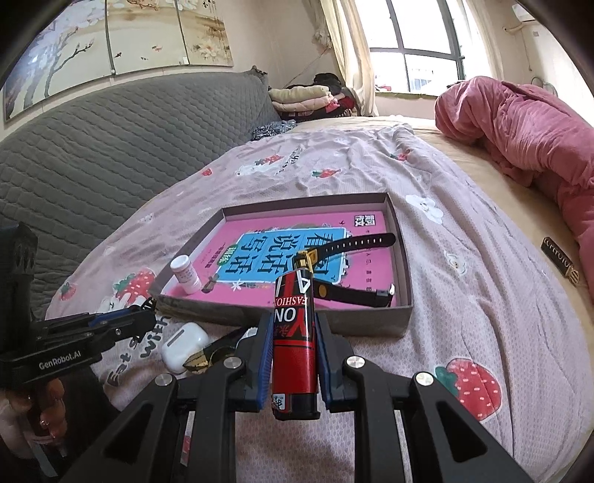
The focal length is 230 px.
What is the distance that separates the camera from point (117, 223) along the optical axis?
600 millimetres

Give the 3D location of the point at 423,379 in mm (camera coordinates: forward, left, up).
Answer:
(64, -46, -43)

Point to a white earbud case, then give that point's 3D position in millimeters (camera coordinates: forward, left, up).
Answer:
(186, 346), at (205, 112, -89)

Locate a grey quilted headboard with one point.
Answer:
(111, 123)

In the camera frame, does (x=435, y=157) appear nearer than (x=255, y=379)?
No

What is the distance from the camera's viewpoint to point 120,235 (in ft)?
1.63

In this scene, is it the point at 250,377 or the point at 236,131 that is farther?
the point at 236,131

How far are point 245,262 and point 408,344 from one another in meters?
0.23

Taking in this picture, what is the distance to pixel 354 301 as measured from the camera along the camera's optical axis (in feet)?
0.64

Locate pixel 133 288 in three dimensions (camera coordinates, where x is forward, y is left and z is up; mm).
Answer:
(313, 272, -48)

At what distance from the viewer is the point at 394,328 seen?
0.581 ft

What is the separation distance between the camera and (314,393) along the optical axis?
87mm

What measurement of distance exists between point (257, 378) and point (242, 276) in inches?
8.60

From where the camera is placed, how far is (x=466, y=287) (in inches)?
7.85

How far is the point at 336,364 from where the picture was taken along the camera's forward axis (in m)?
0.08

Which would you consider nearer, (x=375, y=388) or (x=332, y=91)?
(x=375, y=388)

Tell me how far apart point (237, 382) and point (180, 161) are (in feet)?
3.39

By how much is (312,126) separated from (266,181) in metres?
1.06

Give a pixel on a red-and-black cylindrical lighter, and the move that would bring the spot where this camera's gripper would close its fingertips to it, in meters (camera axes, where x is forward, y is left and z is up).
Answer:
(293,334), offset (-0.026, 0.002, 0.001)

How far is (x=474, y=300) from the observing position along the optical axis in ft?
0.61
